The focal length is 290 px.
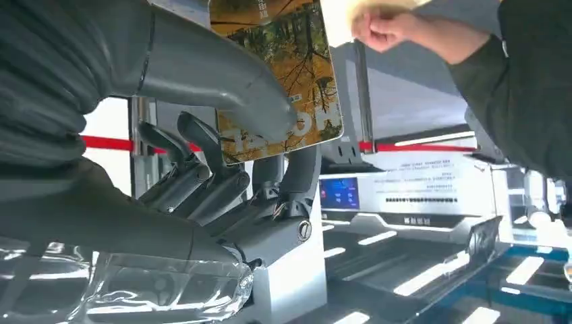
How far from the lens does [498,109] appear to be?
65.2 centimetres

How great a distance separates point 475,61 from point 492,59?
3.2 cm

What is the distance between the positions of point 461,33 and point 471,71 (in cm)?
9.5

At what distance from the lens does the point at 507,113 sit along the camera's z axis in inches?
25.24

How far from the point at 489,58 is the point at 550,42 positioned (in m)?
0.097

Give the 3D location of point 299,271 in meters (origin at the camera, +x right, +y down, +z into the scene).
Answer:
(0.169, 1.359, 3.685)

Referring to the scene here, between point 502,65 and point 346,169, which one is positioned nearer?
point 502,65

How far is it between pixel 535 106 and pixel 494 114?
0.256ft

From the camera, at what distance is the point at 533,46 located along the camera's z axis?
587 millimetres

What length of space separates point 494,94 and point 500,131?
0.089 meters

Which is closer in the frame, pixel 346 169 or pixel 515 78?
pixel 515 78

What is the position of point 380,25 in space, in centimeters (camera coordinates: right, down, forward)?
(16.7, -24.6, 51.4)

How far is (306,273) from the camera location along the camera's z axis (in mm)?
3753

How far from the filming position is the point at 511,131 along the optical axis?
2.120 feet

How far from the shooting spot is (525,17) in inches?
23.41

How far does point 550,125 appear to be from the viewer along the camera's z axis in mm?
582

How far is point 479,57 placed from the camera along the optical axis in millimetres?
631

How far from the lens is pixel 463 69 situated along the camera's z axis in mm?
662

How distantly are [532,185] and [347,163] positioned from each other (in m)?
1.107

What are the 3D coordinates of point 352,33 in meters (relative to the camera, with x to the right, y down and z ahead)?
(0.134, -0.265, 0.589)
